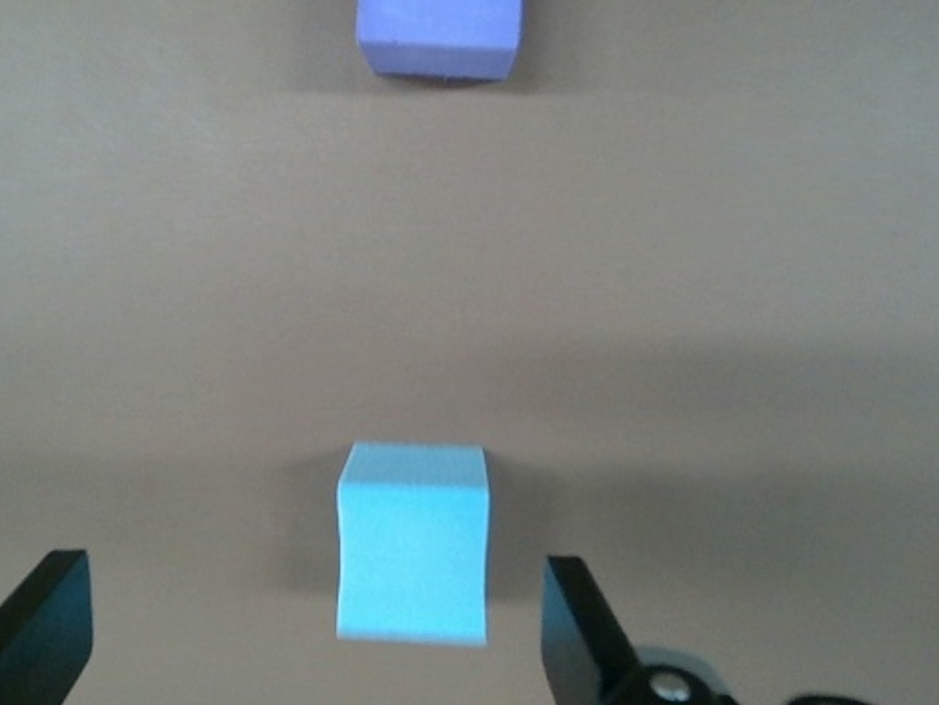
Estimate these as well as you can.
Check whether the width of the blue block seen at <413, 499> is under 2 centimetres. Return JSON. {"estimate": false}
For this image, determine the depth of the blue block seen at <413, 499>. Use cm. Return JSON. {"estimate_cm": 30}
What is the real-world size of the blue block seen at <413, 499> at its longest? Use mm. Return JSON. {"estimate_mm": 81}
